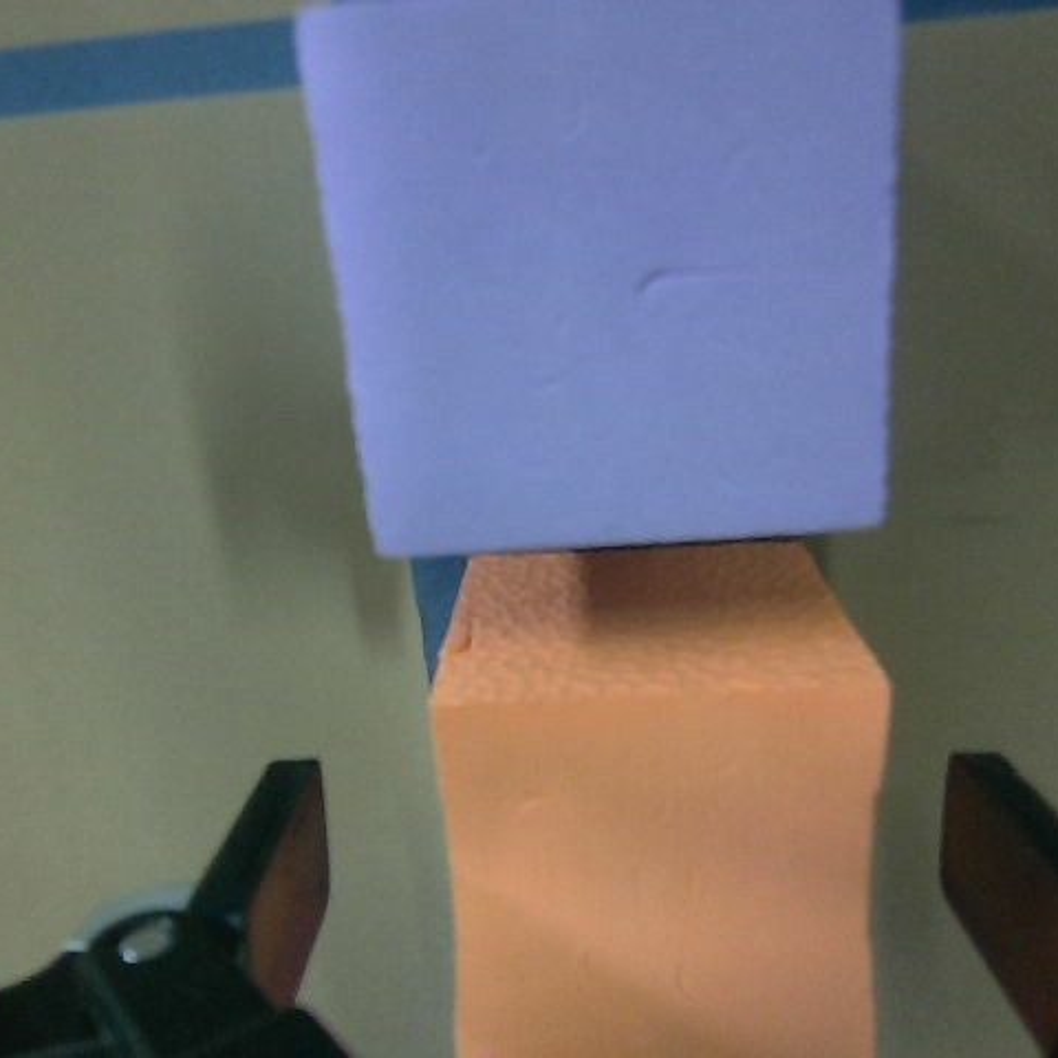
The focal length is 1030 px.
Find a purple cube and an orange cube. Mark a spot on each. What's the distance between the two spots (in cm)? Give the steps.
Purple cube: at (609, 265), depth ≈ 10.6 cm
Orange cube: at (664, 838), depth ≈ 12.7 cm
Gap across the image ≈ 6.6 cm
Depth gap = 12.7 - 10.6 = 2.1 cm
Straight-line distance = √(gap across the image² + depth gap²) = √(6.6² + 2.1²) = 6.9 cm
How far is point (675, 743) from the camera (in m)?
0.124
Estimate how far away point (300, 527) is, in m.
0.185
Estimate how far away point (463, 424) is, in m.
0.111
